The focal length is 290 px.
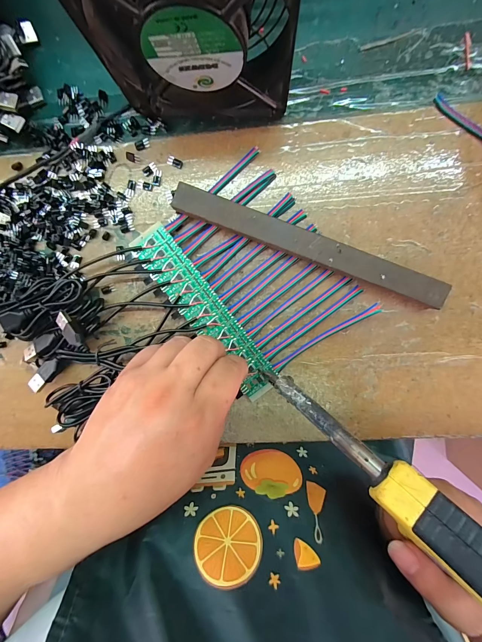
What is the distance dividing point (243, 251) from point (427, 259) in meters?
0.145

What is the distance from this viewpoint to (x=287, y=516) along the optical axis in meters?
0.205

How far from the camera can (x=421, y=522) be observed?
153 millimetres

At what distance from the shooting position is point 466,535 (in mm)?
147

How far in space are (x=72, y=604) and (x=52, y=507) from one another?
65mm

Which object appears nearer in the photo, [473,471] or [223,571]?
[223,571]

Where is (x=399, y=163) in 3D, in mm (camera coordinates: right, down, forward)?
(120, -120, 219)

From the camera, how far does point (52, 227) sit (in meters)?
0.243

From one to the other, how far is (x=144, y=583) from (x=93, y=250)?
9.55 inches

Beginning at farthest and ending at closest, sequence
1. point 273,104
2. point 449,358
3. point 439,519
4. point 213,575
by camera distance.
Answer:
point 449,358
point 273,104
point 213,575
point 439,519

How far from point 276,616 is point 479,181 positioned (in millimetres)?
322

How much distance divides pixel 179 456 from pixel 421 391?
7.94 inches

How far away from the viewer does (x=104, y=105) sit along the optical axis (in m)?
0.236

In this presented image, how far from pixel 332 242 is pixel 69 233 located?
21.5 centimetres

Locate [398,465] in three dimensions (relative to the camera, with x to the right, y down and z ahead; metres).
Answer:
(0.092, 0.085, 0.168)

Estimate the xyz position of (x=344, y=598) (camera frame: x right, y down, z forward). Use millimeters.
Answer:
(61, 164, 170)

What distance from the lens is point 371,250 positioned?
229 mm

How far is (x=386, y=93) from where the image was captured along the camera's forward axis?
21.9cm

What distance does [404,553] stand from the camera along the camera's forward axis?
0.191 meters

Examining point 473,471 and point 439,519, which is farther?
point 473,471

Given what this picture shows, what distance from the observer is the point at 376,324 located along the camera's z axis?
0.773ft

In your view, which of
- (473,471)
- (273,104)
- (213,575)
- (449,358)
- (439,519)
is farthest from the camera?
(473,471)

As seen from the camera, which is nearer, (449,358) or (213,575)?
(213,575)
